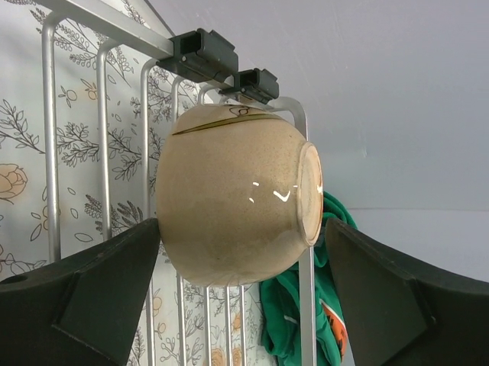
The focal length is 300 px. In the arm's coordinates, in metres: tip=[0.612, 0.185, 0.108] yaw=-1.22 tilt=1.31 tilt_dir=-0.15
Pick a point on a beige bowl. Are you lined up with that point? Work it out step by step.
Beige bowl: pixel (240, 178)
Going straight down, the gripper lands at: (242, 224)
Gap right in the picture ≈ -0.027 m
Gap up in the picture ≈ 0.017 m
Picture right, in the arm's axes = (cos(yaw), sin(yaw)) = (cos(-1.22), sin(-1.22)) = (0.344, -0.939)
Picture up, in the arm's axes = (-sin(yaw), cos(yaw)) = (0.939, 0.344)
Move = gap right × picture right + gap up × picture up = -0.027 × (0.344, -0.939) + 0.017 × (0.939, 0.344) = (0.007, 0.031) m
New position = tip + move = (0.612, 0.185) + (0.007, 0.031) = (0.619, 0.216) m
Length of the move = √(0.007² + 0.031²) = 0.032 m
Lined up (within 0.02 m)? 0.032 ≥ 0.02, so no
